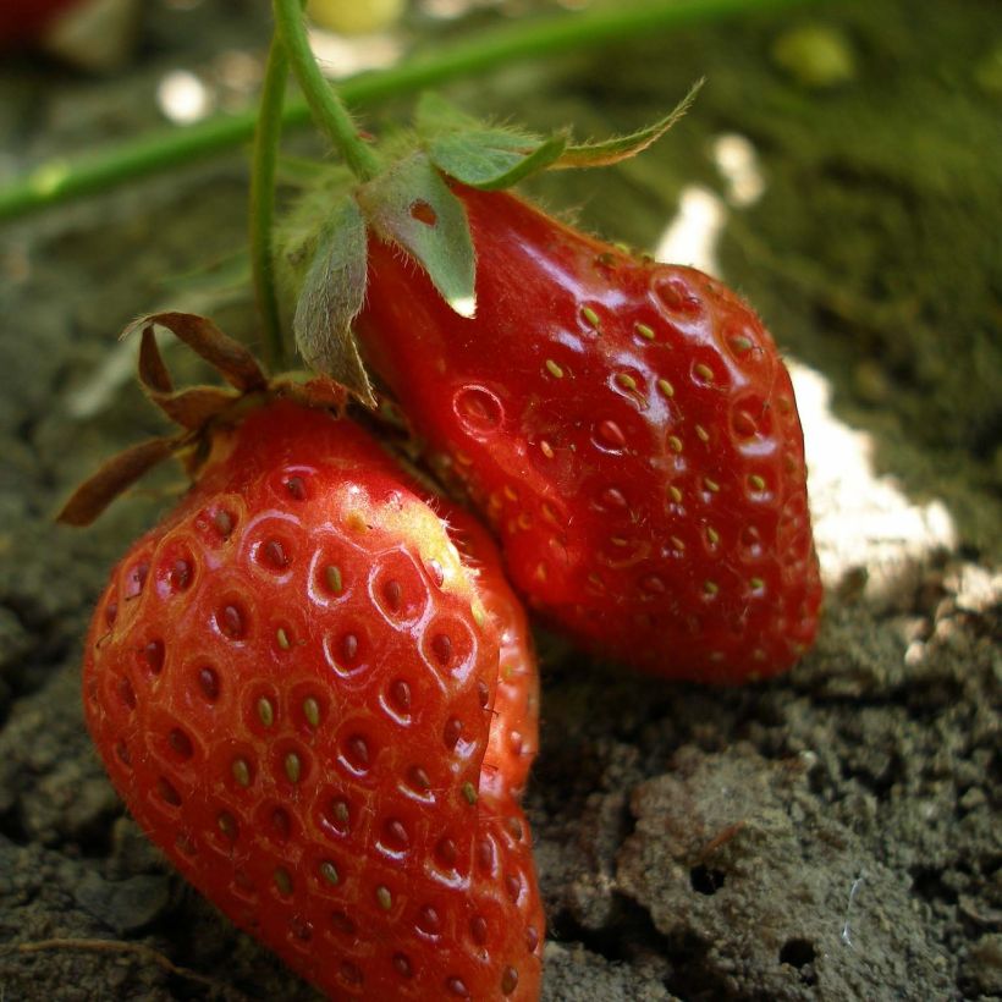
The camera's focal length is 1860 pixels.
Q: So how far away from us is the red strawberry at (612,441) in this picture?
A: About 0.112 meters.
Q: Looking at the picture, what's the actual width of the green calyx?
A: About 0.028 meters.
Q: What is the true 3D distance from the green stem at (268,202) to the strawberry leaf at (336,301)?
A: About 0.014 meters.
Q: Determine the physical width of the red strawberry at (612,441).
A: About 0.021 meters.
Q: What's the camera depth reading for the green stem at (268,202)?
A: About 0.118 meters.
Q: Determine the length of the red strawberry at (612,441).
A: About 0.036 meters.
